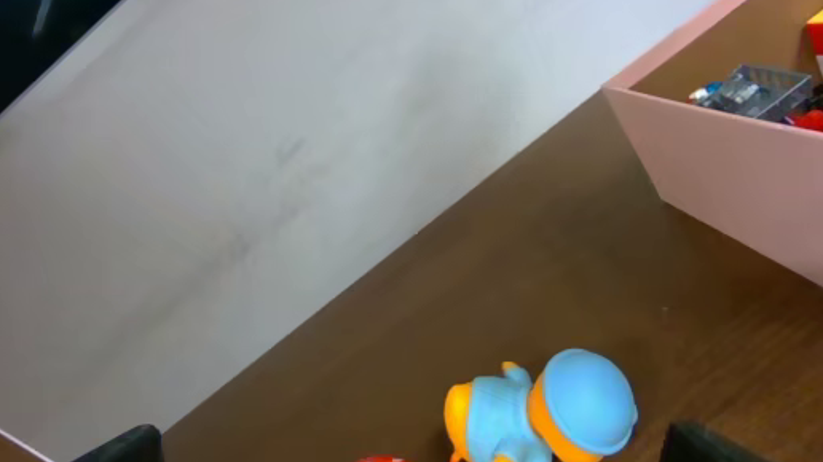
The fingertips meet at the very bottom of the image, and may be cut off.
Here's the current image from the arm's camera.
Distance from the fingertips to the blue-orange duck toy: 7.6 in.
